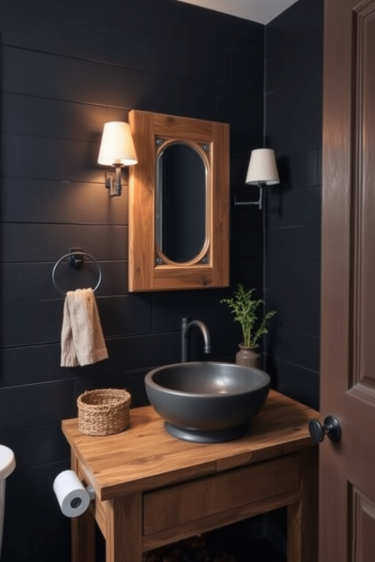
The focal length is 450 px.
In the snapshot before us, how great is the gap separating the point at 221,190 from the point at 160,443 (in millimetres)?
1016

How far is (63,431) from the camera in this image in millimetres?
1562

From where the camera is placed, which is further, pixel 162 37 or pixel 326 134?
pixel 162 37

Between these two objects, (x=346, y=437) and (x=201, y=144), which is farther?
(x=201, y=144)

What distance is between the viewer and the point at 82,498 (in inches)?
50.6

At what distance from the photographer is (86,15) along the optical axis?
1.61 metres

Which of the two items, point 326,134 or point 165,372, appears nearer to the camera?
point 326,134

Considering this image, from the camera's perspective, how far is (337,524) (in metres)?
1.05

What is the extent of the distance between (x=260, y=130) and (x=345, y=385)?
133 centimetres

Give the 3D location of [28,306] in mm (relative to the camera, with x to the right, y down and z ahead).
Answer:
(-552, 87, 1551)

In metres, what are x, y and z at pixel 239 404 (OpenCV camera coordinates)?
(0.15, 0.36, 1.28)

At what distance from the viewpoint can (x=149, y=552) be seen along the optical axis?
1670mm

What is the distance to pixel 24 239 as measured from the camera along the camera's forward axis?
1.53m

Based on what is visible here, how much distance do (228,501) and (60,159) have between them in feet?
4.12

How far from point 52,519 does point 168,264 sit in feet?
3.34

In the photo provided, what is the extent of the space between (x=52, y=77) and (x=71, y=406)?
1173 millimetres

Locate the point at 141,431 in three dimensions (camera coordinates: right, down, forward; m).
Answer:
(-0.15, 0.50, 1.48)

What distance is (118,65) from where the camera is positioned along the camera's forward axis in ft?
5.49

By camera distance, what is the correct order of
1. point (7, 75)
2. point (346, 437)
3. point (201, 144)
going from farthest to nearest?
point (201, 144), point (7, 75), point (346, 437)

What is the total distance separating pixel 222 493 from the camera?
4.33 ft

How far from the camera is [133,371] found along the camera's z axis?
175 cm

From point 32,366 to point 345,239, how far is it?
1123 millimetres

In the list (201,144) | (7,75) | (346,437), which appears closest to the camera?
(346,437)
